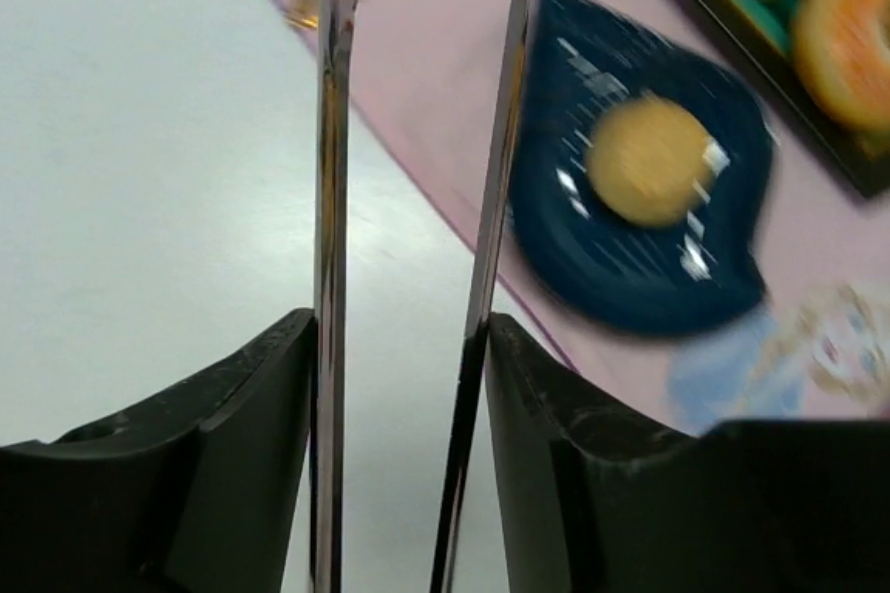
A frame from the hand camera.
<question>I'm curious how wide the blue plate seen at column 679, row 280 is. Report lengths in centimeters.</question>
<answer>14.0 centimeters</answer>
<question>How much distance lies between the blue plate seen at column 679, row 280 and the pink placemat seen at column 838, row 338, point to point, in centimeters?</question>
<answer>11.1 centimeters</answer>
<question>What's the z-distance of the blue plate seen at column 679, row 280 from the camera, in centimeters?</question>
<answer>32.8 centimeters</answer>
